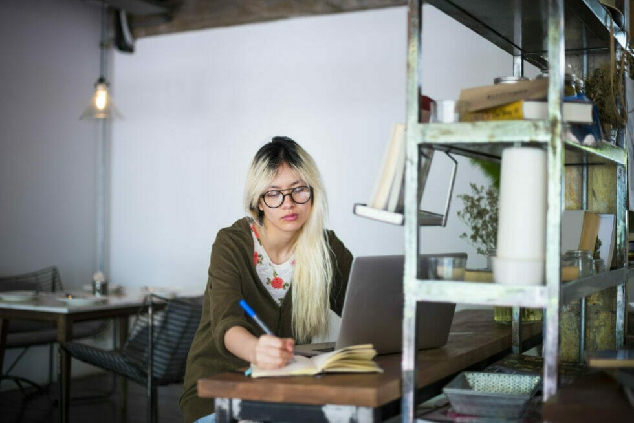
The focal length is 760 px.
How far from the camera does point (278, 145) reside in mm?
2393

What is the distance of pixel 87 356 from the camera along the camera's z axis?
4168 millimetres

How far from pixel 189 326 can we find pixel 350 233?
2.12 metres

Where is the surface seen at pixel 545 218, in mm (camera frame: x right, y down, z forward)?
(468, 15, 1551)

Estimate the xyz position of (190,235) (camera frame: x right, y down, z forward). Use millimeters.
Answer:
(-1070, 200, 6410)

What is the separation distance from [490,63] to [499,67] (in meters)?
0.07

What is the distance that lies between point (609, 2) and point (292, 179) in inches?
43.8

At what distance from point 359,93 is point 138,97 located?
84.0 inches

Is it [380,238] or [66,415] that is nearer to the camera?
[66,415]

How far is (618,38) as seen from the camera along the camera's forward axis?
2.54 metres

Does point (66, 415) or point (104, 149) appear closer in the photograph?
point (66, 415)

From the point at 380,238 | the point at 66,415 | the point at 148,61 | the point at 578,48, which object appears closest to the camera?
the point at 578,48

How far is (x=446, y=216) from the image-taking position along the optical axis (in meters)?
1.78

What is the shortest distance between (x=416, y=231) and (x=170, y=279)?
516 cm

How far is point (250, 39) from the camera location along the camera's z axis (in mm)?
6145

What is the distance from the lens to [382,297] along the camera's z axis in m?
1.89

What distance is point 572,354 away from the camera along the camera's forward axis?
2.58m

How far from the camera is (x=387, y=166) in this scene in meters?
1.64

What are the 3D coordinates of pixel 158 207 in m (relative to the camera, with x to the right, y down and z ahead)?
(-1.38, -0.04, 6.57)

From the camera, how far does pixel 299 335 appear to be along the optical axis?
2416 mm

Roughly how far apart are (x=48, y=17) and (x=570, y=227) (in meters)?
5.19

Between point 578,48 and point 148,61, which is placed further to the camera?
point 148,61

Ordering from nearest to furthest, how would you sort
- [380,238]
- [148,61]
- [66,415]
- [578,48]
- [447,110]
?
[447,110]
[578,48]
[66,415]
[380,238]
[148,61]
